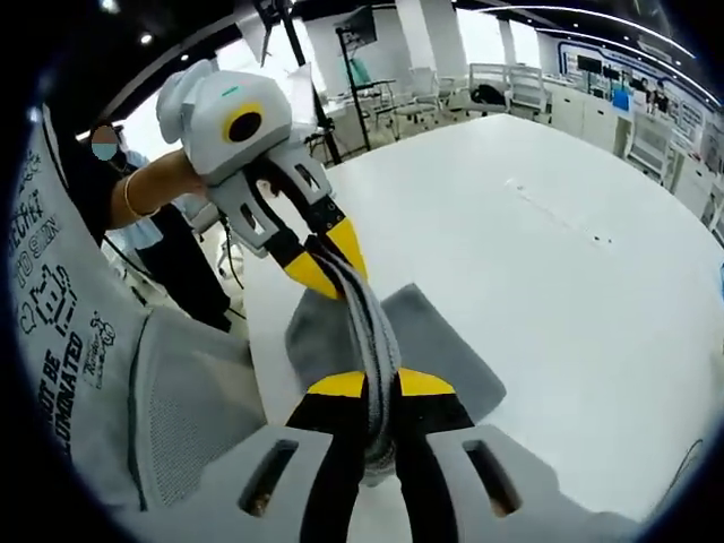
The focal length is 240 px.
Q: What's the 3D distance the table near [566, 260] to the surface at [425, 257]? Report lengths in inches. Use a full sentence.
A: The distance separating the table near [566, 260] and the surface at [425, 257] is roughly 9.2 in.
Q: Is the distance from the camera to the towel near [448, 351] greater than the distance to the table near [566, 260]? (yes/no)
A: No
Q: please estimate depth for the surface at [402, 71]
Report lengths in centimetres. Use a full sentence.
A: The camera sees the surface at [402, 71] at a depth of 367.3 cm.
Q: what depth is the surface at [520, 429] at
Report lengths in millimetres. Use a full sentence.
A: The distance between the lens and the surface at [520, 429] is 172 mm.
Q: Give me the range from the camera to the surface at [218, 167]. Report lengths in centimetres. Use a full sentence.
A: From the viewpoint of this photo, the surface at [218, 167] is 12.2 cm away.
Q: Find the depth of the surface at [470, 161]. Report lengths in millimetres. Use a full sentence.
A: The surface at [470, 161] lies at roughly 560 mm from the camera.
